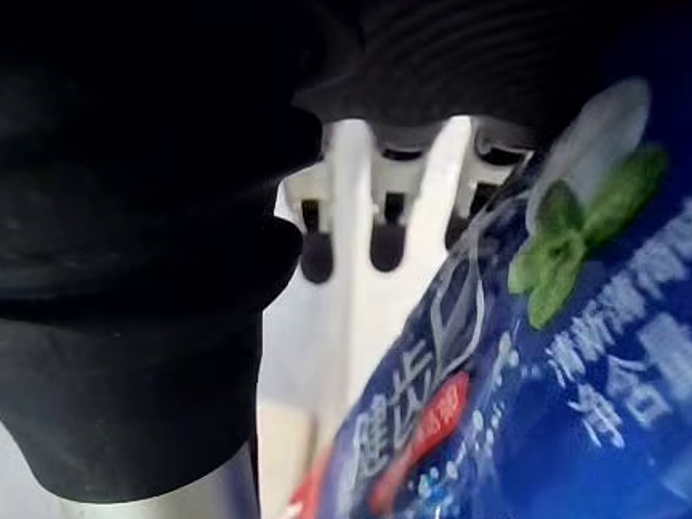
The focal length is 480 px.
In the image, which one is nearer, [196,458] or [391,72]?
[196,458]

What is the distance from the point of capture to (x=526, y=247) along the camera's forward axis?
0.075m

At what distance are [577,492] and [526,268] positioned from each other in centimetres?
3.4

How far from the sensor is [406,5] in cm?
7.9

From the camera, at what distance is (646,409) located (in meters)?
0.051

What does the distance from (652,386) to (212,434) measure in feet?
0.182

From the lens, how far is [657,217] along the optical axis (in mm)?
61

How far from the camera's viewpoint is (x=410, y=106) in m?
0.093

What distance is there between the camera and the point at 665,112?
6.3 cm

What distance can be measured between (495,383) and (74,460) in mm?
66

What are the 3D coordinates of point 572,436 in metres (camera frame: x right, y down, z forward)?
(0.032, 0.025, 0.065)

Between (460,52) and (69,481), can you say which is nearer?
(69,481)

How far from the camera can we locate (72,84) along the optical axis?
4.6 cm

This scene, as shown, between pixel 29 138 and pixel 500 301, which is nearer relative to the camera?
pixel 29 138

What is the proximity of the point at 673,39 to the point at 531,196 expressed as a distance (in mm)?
27

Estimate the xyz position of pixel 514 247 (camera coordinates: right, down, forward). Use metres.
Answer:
(0.028, -0.002, 0.079)

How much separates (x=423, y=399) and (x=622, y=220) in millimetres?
59

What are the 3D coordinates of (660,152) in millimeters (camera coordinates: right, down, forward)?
(39, -13, 61)

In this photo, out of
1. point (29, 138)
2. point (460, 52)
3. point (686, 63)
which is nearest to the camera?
point (29, 138)

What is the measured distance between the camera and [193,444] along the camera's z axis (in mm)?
63

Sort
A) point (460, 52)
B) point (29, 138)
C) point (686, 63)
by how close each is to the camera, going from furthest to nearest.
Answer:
point (460, 52) > point (686, 63) > point (29, 138)

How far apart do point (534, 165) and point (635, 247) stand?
0.022 m

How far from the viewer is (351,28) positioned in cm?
6.6
